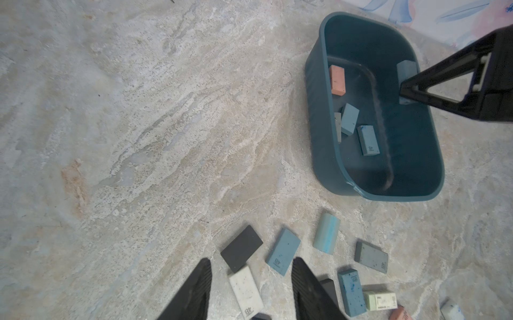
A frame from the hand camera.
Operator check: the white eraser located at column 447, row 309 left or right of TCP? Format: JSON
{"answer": "right"}
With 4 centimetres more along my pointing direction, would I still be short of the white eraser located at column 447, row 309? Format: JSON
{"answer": true}
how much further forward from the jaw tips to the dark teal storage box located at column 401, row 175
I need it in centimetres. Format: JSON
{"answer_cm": 17}
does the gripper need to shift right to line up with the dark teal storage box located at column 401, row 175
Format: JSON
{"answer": true}
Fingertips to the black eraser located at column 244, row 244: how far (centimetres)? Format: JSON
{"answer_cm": 12}
